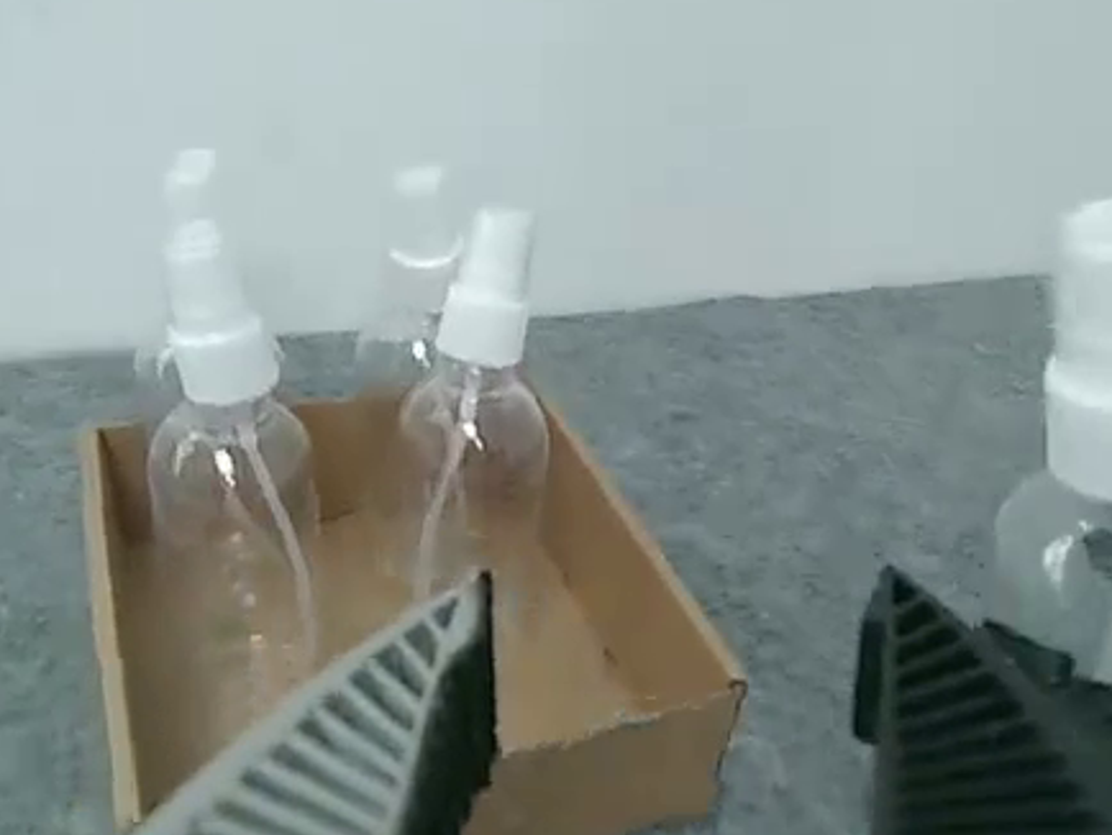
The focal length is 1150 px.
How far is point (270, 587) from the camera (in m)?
0.357
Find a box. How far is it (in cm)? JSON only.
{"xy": [621, 687], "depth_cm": 39.7}
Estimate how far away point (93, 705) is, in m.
0.379
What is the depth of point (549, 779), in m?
0.307
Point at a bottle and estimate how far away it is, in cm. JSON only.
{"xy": [229, 457], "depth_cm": 32.0}
